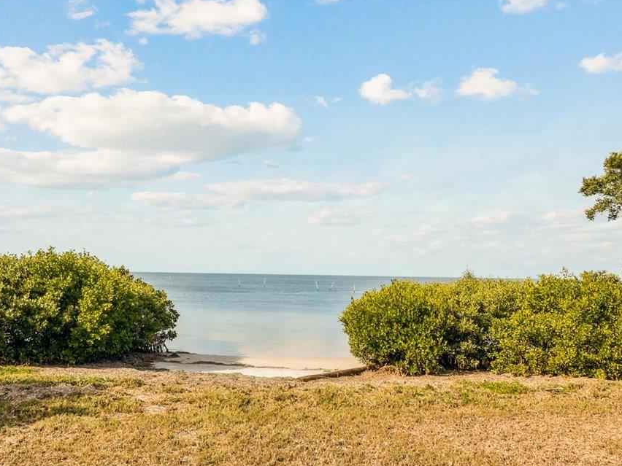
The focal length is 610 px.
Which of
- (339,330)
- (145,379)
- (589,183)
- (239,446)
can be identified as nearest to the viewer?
(239,446)

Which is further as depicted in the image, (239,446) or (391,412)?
(391,412)

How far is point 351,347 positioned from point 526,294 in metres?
4.25

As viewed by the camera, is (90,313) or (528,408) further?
(90,313)

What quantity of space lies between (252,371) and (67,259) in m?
5.51

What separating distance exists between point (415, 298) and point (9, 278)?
31.4 feet

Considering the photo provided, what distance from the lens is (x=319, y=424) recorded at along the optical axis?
917 centimetres

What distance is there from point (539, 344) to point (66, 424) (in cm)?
1028

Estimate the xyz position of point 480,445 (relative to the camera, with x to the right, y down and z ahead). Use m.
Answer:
(2.25, 2.89, 8.50)

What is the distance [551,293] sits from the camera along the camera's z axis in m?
14.7

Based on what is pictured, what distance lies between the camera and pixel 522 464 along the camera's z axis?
7.75 meters

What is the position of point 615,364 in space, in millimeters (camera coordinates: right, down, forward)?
(6371, 2852, 13786)

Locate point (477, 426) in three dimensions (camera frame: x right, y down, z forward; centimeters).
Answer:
(246, 295, 948)

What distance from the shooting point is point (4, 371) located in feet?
39.9

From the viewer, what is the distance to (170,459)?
23.4 ft

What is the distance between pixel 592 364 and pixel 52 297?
12.1 m

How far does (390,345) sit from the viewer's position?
47.8ft

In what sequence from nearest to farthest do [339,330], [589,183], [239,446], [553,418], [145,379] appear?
[239,446]
[553,418]
[145,379]
[589,183]
[339,330]

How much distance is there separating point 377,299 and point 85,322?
6.99 meters

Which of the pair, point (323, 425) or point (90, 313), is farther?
point (90, 313)

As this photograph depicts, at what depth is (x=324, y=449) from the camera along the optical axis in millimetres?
7877

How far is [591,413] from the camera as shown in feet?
34.9

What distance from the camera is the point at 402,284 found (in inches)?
625
